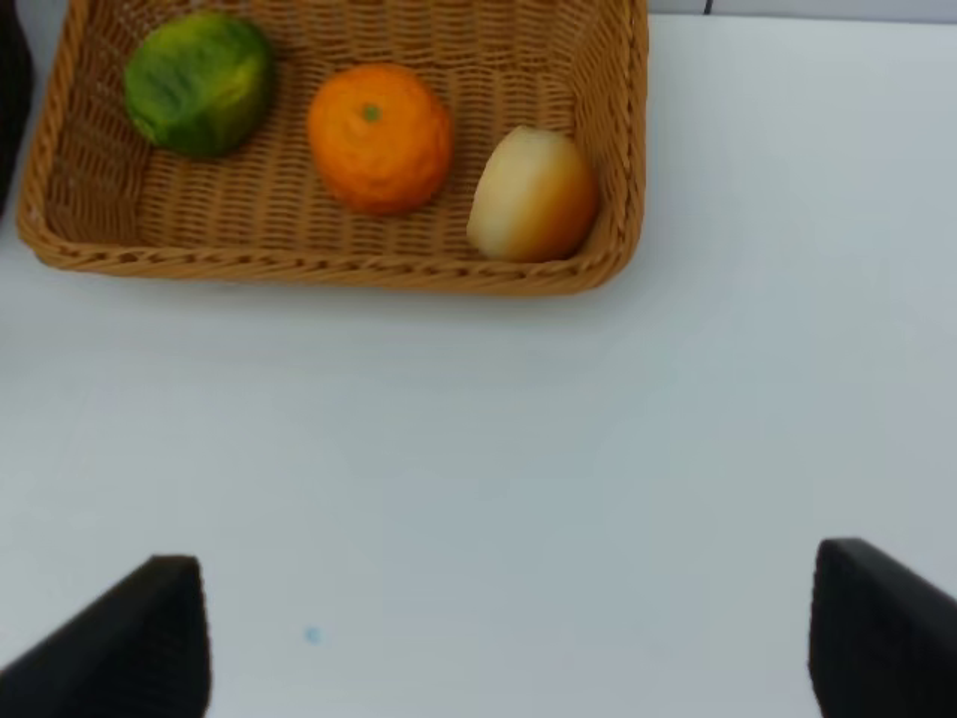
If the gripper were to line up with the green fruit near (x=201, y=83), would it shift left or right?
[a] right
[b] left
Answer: [b] left
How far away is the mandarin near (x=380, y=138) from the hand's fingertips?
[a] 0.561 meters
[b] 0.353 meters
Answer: [b] 0.353 meters
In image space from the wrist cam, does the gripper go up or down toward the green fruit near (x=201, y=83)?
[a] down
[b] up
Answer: [b] up
